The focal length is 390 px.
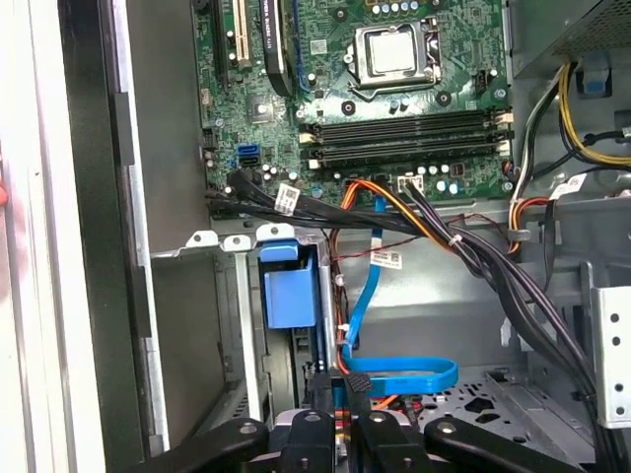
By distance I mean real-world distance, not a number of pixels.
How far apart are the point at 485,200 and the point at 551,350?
147 mm

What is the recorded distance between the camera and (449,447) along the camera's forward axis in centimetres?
10.4

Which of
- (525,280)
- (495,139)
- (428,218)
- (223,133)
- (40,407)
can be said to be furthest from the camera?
(40,407)

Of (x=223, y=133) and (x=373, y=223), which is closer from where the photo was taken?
(x=373, y=223)

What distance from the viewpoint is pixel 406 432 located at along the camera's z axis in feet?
0.364

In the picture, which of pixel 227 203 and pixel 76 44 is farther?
pixel 227 203

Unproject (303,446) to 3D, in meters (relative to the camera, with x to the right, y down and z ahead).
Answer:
(-0.003, 0.051, 0.098)

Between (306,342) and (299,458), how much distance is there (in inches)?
3.81

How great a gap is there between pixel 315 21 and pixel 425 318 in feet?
0.867

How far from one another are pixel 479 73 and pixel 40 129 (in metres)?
0.387

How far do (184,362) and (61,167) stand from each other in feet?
0.775

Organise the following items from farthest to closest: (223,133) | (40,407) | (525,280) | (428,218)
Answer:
(40,407) → (223,133) → (428,218) → (525,280)

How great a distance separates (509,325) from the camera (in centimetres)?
27.1

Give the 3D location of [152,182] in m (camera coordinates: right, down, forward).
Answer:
(-0.093, -0.034, 0.223)

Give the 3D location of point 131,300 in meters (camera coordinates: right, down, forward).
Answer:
(-0.080, 0.026, 0.171)

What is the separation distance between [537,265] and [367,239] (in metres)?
0.128

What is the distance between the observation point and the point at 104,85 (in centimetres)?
16.6

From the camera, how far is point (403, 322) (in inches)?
13.24

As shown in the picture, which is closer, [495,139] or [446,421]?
[446,421]

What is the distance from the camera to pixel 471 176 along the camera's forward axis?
310mm

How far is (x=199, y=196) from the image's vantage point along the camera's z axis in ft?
0.998

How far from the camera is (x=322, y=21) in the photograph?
31.5 cm

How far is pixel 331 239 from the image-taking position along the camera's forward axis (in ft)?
0.876
